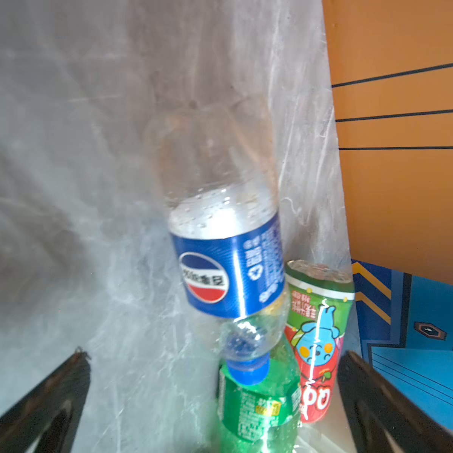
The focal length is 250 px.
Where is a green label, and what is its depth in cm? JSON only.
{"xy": [250, 412], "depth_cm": 17.6}
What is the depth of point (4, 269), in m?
0.097
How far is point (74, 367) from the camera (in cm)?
8.5
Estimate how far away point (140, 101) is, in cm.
12.3
